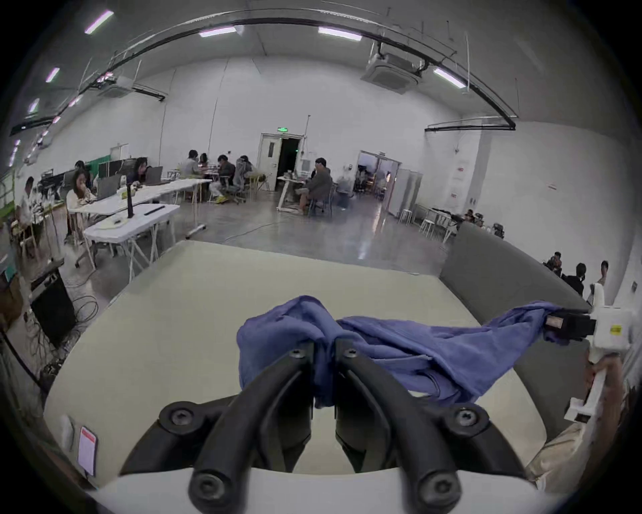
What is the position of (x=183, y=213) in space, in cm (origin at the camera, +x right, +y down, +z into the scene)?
(-269.2, -85.5, 303.8)

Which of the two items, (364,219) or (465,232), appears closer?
(465,232)

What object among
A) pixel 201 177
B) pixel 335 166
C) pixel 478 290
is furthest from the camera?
pixel 335 166

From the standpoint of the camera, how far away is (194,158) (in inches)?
132.94

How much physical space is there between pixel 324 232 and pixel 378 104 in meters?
5.691

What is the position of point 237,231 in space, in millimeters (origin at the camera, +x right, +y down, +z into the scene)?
(-1287, -406, 2741)

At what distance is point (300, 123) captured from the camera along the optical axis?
5.437m

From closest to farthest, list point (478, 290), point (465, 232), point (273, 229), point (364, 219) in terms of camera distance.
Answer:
point (478, 290) < point (465, 232) < point (273, 229) < point (364, 219)

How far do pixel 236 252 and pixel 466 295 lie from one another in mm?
1534

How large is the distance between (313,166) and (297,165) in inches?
22.84

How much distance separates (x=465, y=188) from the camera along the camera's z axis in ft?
18.710

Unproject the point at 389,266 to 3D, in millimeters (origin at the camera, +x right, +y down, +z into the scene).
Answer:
(1014, 132, 2743)

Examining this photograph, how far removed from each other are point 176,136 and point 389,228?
8.249 meters

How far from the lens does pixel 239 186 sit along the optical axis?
3952mm

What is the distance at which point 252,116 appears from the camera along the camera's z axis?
16.719ft

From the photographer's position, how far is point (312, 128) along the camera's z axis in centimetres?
555.1

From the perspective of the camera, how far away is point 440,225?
6494 millimetres

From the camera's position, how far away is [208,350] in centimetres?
51.0

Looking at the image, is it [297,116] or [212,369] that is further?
[297,116]

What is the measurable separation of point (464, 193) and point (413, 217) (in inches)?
99.10

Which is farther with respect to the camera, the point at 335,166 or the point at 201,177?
the point at 335,166

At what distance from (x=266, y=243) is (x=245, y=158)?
10.481 ft

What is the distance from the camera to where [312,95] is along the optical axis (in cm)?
496.2
